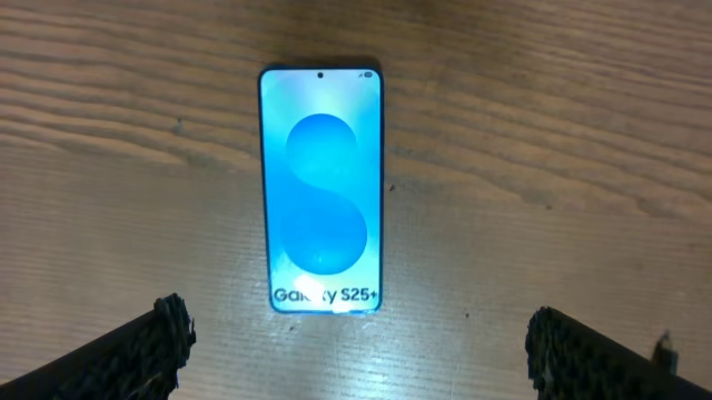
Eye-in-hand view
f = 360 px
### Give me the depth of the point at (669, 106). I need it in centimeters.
about 23.0cm

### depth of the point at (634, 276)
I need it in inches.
about 9.9in

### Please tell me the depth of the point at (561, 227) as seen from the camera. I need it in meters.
about 0.243m

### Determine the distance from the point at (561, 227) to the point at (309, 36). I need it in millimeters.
about 205mm

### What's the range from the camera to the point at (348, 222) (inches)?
about 9.0in

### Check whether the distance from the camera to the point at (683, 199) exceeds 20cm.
yes

